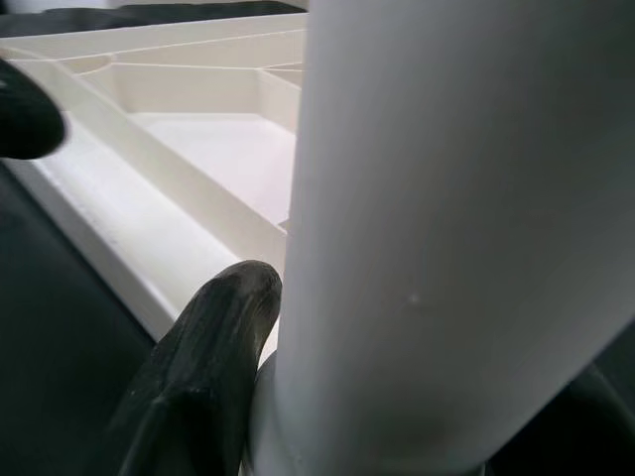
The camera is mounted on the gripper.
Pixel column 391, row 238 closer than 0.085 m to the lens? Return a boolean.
True
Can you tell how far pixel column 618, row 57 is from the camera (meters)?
0.039 m.
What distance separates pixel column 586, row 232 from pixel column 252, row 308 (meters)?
0.054 m.
